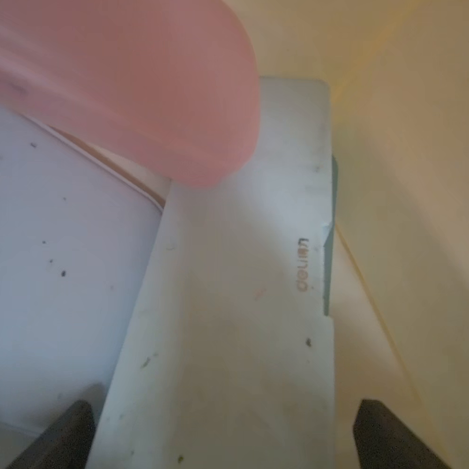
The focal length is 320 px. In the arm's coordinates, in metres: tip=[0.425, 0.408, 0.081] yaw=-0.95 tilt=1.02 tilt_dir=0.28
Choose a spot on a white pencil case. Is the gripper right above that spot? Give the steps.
White pencil case: at (225, 326)
Going straight down, the gripper lands at: (226, 412)
Offset right in the picture ≈ -0.004 m
Offset up in the picture ≈ 0.022 m
Picture right, in the arm's axes = (cos(yaw), sin(yaw)) = (cos(-0.95), sin(-0.95)) = (0.582, -0.813)
Picture up, in the arm's axes = (-sin(yaw), cos(yaw)) = (0.813, 0.582)
Move = offset right × picture right + offset up × picture up = -0.004 × (0.582, -0.813) + 0.022 × (0.813, 0.582) = (0.016, 0.016) m
Target = tip + move = (0.425, 0.408) + (0.016, 0.016) = (0.441, 0.424) m
Distance to move = √(0.016² + 0.016²) = 0.023 m
Lined up (within 0.02 m)? 0.023 ≥ 0.02, so no
